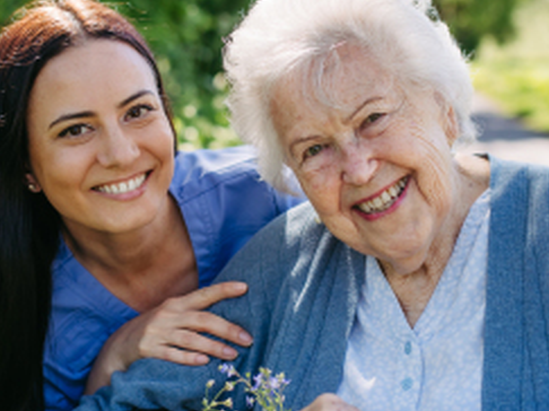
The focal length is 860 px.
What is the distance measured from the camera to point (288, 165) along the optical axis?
1952 mm

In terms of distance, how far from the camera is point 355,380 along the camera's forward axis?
71.8 inches

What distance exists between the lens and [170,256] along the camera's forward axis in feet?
7.88

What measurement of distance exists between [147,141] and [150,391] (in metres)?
0.63

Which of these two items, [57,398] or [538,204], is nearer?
[538,204]

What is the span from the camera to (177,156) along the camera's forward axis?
2.59m

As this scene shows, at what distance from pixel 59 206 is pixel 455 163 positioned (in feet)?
3.25

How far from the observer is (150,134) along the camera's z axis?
7.15 ft

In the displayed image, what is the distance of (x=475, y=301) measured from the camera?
1763mm

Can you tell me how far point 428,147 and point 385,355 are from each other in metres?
0.45

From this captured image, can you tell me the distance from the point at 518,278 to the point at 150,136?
38.8 inches

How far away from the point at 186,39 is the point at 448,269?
5771 mm

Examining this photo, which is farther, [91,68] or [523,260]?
[91,68]

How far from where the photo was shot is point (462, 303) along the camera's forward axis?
177 centimetres

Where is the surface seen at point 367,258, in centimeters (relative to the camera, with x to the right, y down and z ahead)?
(21, 12, 195)

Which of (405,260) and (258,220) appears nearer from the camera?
(405,260)

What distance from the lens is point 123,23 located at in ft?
7.37

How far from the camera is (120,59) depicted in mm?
2144

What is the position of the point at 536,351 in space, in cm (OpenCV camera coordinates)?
(50, 28, 163)

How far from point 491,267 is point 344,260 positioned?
0.36 meters

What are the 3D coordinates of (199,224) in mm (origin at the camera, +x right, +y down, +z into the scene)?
(-206, 53, 2375)
